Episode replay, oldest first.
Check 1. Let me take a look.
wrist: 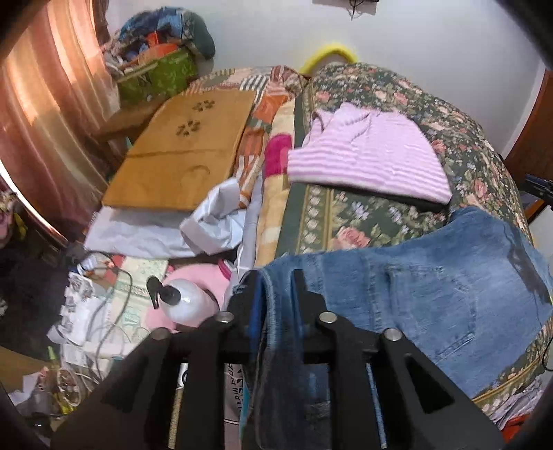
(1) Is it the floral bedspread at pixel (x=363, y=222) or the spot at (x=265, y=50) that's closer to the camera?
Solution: floral bedspread at pixel (x=363, y=222)
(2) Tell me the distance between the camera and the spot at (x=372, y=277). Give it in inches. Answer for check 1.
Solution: 7.0
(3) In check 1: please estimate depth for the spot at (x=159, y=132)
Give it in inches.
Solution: 20.2
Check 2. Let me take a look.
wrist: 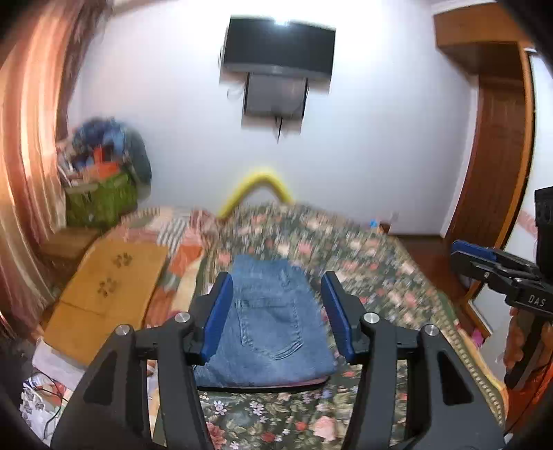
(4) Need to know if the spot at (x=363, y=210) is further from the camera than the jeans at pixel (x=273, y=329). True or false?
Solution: true
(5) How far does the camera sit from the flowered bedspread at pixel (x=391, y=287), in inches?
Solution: 19.9
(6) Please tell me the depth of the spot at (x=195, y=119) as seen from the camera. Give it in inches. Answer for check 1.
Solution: 21.1
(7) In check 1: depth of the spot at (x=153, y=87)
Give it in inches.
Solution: 37.4
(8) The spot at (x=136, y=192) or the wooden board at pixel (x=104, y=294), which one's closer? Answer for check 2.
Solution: wooden board at pixel (x=104, y=294)
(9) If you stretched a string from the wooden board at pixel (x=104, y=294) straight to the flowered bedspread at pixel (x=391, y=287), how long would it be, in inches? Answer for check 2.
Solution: 32.7
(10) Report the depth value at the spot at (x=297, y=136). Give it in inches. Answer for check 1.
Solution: 17.6
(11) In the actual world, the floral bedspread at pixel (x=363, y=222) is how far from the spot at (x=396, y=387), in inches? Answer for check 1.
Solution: 9.0
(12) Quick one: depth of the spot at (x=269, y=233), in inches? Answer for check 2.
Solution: 28.5
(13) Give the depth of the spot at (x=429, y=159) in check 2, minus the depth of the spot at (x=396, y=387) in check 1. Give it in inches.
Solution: 60.5
